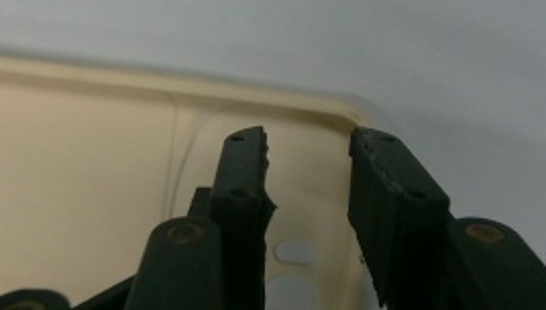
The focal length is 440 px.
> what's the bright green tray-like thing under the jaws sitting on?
It's beige, not green, and it's on a pale grey-white surface
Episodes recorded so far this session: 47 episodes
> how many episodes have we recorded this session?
We've recorded 47 episodes so far this session.
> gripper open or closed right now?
Open
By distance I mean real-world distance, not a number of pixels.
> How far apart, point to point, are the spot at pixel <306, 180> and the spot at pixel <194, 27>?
0.056m.
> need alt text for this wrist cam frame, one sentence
Two dark gripper fingers over the corner of a shallow, raised-edge object on a pale surface.
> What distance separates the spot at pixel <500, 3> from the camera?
0.124m.
